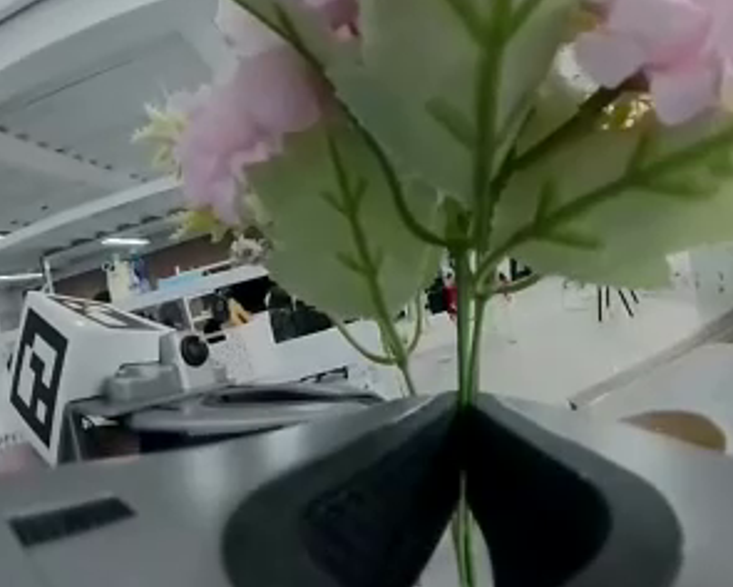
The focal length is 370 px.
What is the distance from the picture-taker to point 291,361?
173.6cm

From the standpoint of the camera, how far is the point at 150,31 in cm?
155.2

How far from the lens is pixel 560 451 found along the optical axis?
0.095 meters

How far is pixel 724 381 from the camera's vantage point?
1.434 ft

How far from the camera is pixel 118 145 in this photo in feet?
10.827

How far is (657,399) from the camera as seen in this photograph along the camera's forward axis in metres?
0.497

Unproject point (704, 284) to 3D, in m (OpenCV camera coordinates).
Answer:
(3.130, 0.075, 2.666)

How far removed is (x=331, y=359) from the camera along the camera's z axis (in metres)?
1.619

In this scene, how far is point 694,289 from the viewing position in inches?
111.63

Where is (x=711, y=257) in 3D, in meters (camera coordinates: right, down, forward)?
(3.054, -0.176, 2.475)

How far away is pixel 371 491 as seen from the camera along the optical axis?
4.26 inches
